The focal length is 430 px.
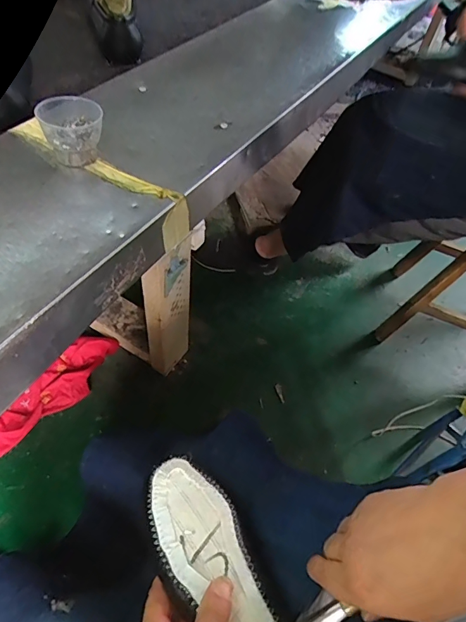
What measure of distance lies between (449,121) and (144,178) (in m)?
0.694

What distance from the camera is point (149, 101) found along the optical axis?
1.859 feet

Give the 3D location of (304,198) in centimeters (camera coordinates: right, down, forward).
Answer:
(18.2, -28.7, 108.8)

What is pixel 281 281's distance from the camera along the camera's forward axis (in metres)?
1.317

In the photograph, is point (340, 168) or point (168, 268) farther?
point (340, 168)

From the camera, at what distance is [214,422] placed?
40.69 inches

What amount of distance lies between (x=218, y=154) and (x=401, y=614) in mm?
449

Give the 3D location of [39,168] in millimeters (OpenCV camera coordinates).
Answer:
(-204, -150, 450)

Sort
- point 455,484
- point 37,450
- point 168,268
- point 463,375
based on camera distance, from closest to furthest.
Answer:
point 455,484
point 168,268
point 37,450
point 463,375

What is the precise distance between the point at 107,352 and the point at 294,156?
981 mm

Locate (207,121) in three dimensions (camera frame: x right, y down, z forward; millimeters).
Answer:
(-33, -245, 549)

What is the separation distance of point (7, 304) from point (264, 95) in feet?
1.491

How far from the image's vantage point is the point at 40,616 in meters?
0.371

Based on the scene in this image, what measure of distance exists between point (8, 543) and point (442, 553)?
0.869 metres

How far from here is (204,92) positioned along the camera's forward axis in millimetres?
593

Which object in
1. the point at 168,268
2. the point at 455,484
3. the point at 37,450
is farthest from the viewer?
the point at 37,450

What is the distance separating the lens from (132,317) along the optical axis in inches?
42.20

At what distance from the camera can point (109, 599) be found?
0.392m

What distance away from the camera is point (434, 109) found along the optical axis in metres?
0.846

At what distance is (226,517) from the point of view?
1.270 ft

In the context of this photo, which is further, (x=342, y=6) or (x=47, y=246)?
(x=342, y=6)

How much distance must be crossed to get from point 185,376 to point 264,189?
71.3cm
